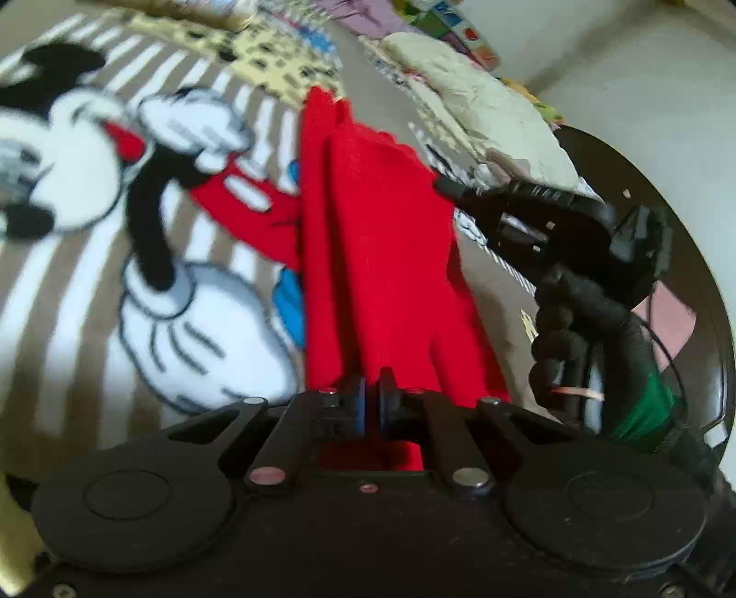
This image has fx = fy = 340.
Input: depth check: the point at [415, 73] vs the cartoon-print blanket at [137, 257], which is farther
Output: the point at [415, 73]
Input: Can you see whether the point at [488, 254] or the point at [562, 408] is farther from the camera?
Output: the point at [488, 254]
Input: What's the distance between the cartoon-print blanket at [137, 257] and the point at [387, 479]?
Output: 12.5 cm
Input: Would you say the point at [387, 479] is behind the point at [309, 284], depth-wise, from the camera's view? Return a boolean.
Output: false
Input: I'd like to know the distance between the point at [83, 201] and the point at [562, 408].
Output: 28.5 cm
